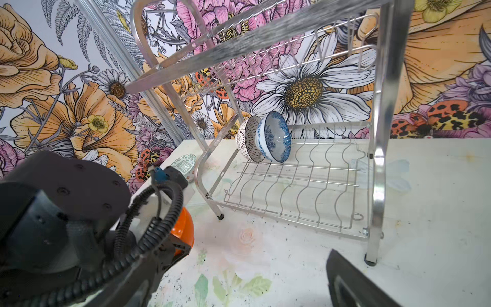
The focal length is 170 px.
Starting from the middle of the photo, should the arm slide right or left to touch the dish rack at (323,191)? right
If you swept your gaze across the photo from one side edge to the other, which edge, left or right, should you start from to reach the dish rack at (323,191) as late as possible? left
